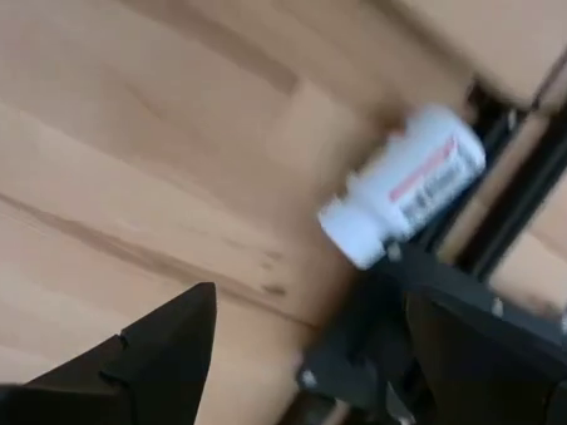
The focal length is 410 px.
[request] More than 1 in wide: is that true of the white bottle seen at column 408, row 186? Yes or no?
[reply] yes
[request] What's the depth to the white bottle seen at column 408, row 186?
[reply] 22.1 cm
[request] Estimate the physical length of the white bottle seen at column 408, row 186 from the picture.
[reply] 9.4 cm
